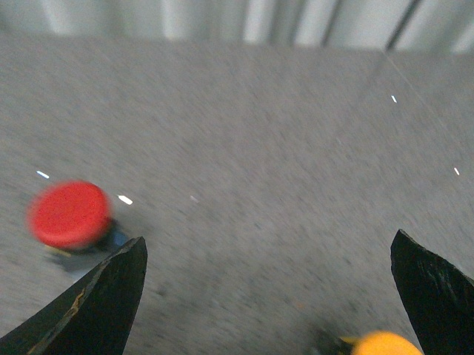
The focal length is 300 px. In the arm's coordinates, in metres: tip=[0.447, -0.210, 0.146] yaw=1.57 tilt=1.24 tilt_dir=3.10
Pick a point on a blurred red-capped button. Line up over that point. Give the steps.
Blurred red-capped button: at (69, 214)
Spot straight below the gripper: (219, 333)
Gap right in the image ≈ -0.087 m
Gap up in the image ≈ 0.032 m
Image right, in the arm's axes = (cos(yaw), sin(yaw)) = (cos(1.57), sin(1.57)) = (0.001, 1.000)
Image up, in the arm's axes = (-sin(yaw), cos(yaw)) = (-1.000, 0.001)
Move = gap right · image right + gap up · image up = -0.087 · (0.001, 1.000) + 0.032 · (-1.000, 0.001) = (-0.032, -0.087) m
Goal = tip + move = (0.447, -0.210) + (-0.032, -0.087) = (0.415, -0.297) m
Length of the move = √((-0.032)² + (-0.087)²) = 0.093 m
Lined up to begin with (within 0.02 m)? 0.093 ≥ 0.02, so no
